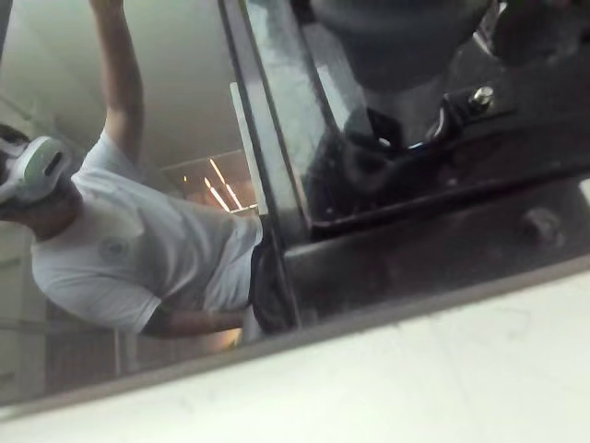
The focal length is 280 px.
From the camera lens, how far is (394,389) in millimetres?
112

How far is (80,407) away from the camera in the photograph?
8.9 centimetres

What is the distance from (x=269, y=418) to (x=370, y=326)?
0.058m

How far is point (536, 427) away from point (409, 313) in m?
0.058

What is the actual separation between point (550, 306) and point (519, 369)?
1.29 inches

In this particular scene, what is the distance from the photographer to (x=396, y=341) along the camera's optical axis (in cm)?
12.3

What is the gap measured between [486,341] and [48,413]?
16.3cm

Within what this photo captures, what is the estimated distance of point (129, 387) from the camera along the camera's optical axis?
0.133 meters

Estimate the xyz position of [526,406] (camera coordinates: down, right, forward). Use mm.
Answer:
(66, 91, 105)

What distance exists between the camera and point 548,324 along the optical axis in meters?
0.117

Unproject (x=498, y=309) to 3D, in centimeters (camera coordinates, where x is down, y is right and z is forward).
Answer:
(3.4, 9.3, 12.3)

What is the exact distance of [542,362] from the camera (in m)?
0.111

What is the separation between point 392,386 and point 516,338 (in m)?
0.056

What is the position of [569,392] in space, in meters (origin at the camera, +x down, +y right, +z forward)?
(0.062, 0.109, 0.105)

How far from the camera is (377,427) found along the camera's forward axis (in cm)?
10.6

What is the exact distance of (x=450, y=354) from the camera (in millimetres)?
116

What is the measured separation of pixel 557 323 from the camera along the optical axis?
0.117 m
